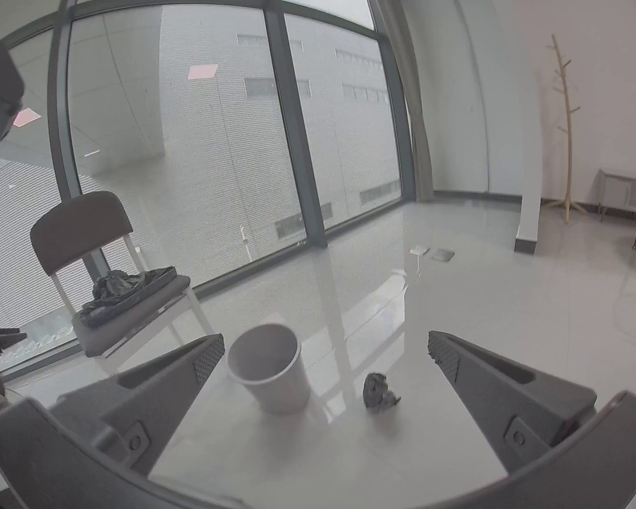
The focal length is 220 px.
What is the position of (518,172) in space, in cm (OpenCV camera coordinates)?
(209.5, -78.8, 160.8)

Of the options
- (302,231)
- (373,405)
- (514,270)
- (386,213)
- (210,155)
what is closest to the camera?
(373,405)

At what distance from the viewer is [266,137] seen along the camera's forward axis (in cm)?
141.4

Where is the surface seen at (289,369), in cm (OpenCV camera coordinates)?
(-7.3, 29.7, 52.5)

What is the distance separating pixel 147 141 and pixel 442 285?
6.094 feet

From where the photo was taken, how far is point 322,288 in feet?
4.072

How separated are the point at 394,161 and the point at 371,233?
1.133 metres

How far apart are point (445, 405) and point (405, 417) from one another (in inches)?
5.09

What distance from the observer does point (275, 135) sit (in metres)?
1.451

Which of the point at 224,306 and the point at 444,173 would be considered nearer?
the point at 224,306

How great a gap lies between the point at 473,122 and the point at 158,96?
2.848 metres

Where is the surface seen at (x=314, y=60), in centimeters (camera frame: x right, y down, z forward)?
(-3.8, -164.4, 140.9)

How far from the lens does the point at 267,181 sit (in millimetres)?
1510

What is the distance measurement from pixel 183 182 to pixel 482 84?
287.0cm

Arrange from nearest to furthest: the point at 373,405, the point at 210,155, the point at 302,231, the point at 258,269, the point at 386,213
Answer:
the point at 373,405
the point at 210,155
the point at 258,269
the point at 302,231
the point at 386,213

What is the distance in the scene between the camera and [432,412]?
20.40 inches

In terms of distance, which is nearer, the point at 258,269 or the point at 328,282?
the point at 328,282

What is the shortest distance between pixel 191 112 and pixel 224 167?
1.380 feet

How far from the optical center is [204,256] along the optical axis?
137.1 cm

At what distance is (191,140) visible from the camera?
1.127m

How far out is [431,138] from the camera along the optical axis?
220.9 cm

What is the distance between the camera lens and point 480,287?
925 millimetres

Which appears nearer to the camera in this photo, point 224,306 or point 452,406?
point 452,406
